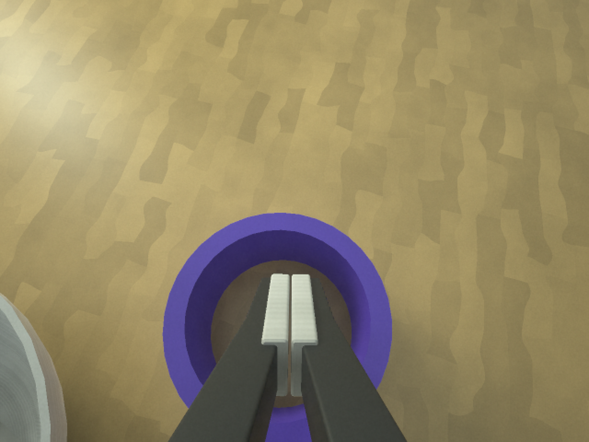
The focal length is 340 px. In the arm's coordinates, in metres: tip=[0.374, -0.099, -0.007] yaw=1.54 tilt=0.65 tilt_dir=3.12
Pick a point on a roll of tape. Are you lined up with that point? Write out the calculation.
Roll of tape: at (254, 250)
Where the gripper would land, going straight down: (291, 321)
Offset right in the image ≈ -0.019 m
Offset up in the image ≈ 0.031 m
Image right, in the arm's axes = (cos(yaw), sin(yaw)) = (cos(1.54), sin(1.54)) = (0.031, 1.000)
Image up, in the arm's axes = (-sin(yaw), cos(yaw)) = (-1.000, 0.031)
Move = offset right * image right + offset up * image up = -0.019 * (0.031, 1.000) + 0.031 * (-1.000, 0.031) = (-0.032, -0.018) m
New position = tip + move = (0.374, -0.099) + (-0.032, -0.018) = (0.342, -0.117) m
Distance to move = sqrt((-0.032)^2 + (-0.018)^2) = 0.037 m
Lined up (within 0.02 m)? 0.037 >= 0.02, so no
